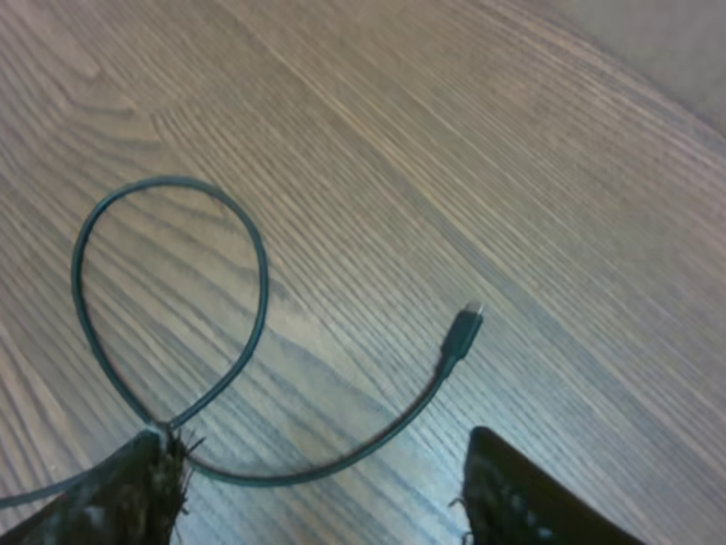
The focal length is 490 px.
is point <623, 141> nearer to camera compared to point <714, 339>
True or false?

false

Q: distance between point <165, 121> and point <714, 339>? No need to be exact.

distance from point <165, 121> to point <714, 339> is roughly 32 cm

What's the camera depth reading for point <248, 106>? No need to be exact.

As far as I can tell, point <248, 106> is 29 cm from the camera.

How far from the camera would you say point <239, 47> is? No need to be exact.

Looking through the camera, point <239, 47> is about 30 cm away.

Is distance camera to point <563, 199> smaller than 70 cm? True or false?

true

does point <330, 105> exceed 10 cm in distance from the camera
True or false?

true

